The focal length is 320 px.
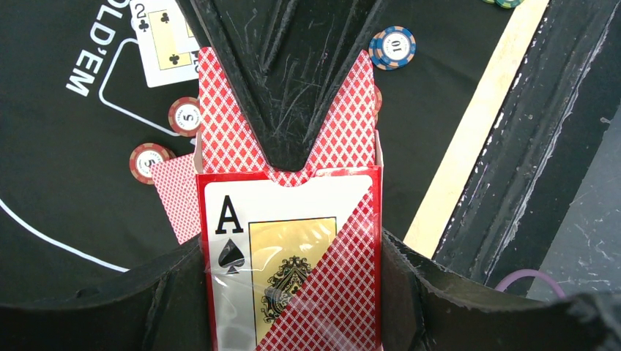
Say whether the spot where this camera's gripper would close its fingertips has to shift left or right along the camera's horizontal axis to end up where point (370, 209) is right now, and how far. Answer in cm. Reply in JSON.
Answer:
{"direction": "right", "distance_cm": 2.8}

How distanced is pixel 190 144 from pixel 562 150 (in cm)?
39.2

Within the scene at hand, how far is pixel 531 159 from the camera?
13.06 inches

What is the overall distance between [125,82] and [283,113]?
290 mm

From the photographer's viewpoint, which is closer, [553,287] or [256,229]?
[256,229]

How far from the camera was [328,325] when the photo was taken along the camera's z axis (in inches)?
4.53

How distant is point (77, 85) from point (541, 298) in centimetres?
53.4

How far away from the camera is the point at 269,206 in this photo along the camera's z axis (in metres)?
0.109

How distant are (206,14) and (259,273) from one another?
0.082 meters

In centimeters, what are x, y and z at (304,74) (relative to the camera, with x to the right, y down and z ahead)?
(-0.3, -3.2, 9.7)

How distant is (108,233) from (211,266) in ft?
0.908

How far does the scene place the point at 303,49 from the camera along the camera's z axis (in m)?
0.094

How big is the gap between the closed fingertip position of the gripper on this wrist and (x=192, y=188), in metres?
0.196

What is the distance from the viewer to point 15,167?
0.313 metres

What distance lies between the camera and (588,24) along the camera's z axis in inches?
12.89

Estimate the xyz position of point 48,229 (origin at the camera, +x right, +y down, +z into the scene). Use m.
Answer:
(-0.273, 0.053, 0.318)

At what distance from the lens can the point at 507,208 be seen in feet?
1.095

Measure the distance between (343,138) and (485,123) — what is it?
0.278m

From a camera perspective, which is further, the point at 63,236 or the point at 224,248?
the point at 63,236

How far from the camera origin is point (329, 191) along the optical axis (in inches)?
4.39

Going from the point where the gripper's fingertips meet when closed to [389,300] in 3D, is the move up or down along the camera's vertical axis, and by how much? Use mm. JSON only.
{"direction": "down", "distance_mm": 17}

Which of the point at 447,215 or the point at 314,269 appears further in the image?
the point at 447,215

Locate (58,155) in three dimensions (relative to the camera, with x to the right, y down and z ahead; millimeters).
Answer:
(-260, -23, 314)

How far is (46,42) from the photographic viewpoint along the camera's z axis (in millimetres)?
309

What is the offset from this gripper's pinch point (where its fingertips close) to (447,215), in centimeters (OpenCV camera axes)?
(14.9, 1.5, 18.7)
